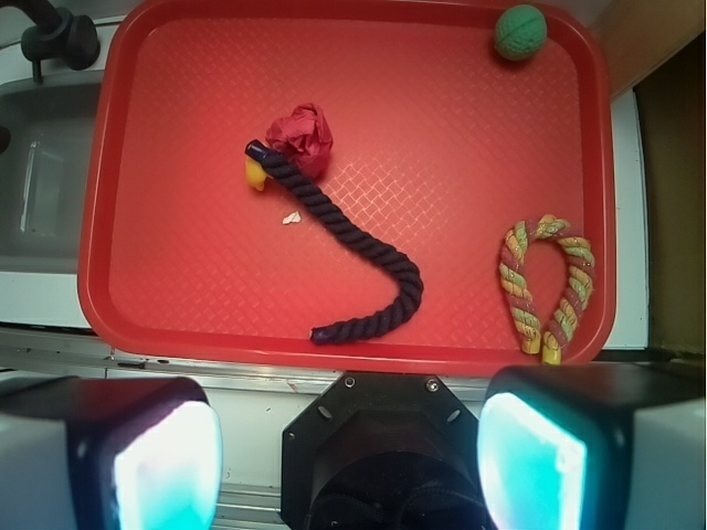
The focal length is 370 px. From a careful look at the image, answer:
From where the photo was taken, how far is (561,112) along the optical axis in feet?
0.953

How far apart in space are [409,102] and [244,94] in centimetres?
13.3

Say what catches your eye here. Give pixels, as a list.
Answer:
- green ball (519,31)

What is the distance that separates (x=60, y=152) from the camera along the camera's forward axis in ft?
1.001

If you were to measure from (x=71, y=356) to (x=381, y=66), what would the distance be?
1.155 feet

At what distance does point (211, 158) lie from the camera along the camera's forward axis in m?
0.288

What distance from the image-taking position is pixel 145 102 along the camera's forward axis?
0.954 feet

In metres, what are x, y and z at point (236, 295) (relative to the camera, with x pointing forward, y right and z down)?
(0.280, -0.076, 0.019)

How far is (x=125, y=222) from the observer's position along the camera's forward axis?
0.932 feet

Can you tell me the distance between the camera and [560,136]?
11.38 inches

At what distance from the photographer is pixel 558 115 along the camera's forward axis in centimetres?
29.0

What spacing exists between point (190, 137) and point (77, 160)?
4.36 inches

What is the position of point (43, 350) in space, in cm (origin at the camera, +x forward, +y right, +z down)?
(29.2, -24.9, 6.8)

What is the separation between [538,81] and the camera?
11.50 inches

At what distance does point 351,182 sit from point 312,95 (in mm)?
80
